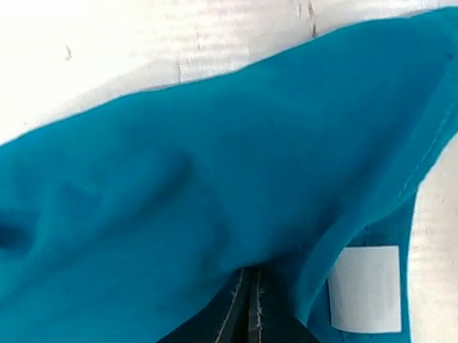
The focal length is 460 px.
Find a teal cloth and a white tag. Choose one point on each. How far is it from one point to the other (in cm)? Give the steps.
Teal cloth: at (87, 235), depth ≈ 13.9 cm
White tag: at (364, 281), depth ≈ 14.2 cm
Offset in the image plane ≈ 8.6 cm
Depth offset = 14.2 - 13.9 = 0.3 cm
Total distance = √(offset in the image plane² + depth offset²) = √(8.6² + 0.3²) = 8.6 cm
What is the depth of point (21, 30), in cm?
12.3
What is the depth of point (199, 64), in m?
0.124
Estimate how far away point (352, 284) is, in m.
0.143
